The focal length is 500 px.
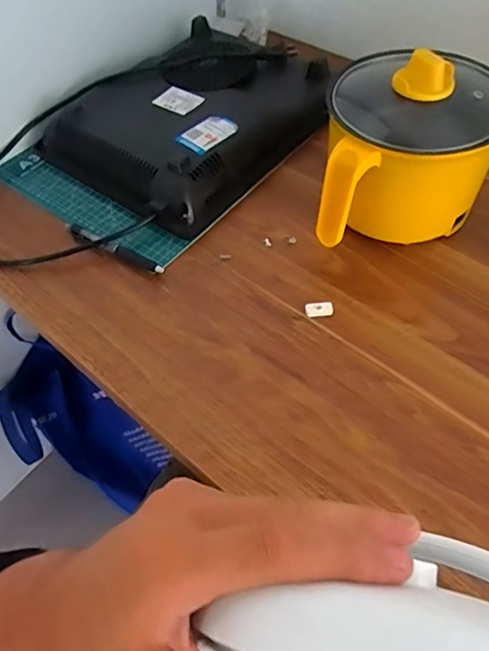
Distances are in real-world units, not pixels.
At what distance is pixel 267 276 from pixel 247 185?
135 mm

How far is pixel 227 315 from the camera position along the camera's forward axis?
0.50 meters

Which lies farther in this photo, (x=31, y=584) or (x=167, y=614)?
(x=31, y=584)

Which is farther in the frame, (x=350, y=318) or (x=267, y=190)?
(x=267, y=190)

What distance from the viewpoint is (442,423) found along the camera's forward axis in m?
0.42

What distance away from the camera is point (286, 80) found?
667 millimetres

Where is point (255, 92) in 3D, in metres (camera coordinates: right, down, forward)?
(0.014, -0.298, 0.646)

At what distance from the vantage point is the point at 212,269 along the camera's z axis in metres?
0.53

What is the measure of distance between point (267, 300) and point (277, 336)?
0.144 ft

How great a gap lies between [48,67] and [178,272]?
34.1 cm

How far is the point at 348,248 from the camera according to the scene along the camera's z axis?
0.53 meters

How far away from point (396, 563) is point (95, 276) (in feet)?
1.47

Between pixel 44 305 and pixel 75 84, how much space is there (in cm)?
35.9

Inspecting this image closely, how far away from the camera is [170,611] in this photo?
168 millimetres

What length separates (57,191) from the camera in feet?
2.03

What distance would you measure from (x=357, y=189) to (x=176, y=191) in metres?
0.20

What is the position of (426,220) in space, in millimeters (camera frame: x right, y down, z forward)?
(184, -106, 509)

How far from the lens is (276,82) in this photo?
2.179ft

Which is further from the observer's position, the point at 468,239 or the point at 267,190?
the point at 267,190

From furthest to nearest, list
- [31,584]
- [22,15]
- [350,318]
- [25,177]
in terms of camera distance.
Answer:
1. [25,177]
2. [22,15]
3. [350,318]
4. [31,584]

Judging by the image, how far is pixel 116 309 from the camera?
0.51 meters

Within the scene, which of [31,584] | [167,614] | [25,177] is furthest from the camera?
[25,177]

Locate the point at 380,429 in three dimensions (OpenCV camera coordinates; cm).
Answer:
(11.3, 8.6, 42.0)
